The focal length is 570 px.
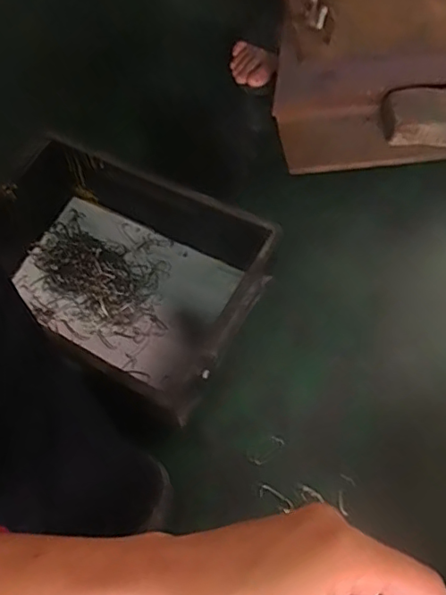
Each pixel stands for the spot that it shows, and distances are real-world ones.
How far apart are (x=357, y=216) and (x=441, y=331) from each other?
0.619 feet

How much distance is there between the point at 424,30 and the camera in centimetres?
69.6

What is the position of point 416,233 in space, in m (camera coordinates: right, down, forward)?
(0.259, -0.086, 0.814)

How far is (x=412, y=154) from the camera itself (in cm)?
87.1

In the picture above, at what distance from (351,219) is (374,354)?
19.2 centimetres

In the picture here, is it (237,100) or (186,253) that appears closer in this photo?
(186,253)

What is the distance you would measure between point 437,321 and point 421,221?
0.478ft

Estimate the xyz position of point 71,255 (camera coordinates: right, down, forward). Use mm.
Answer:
(-206, -57, 759)

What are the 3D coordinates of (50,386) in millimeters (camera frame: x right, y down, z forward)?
(-141, 73, 451)

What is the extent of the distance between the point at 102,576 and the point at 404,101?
0.79 meters

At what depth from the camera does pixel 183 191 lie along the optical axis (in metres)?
0.70

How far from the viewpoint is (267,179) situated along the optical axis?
0.84 m

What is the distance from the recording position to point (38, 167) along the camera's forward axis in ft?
2.35

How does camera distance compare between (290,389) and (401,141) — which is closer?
(290,389)

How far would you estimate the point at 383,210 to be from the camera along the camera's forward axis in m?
0.83

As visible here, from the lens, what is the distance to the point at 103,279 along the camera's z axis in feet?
2.46

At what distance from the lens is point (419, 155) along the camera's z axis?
871mm

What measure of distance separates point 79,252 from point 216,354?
0.889 feet

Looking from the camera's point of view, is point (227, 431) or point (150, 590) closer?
point (150, 590)

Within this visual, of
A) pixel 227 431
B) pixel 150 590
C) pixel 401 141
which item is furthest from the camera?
pixel 401 141

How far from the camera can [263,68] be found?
0.91 m

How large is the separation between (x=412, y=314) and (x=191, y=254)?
0.977ft

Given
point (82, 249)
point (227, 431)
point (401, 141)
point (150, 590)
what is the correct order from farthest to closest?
point (401, 141)
point (82, 249)
point (227, 431)
point (150, 590)
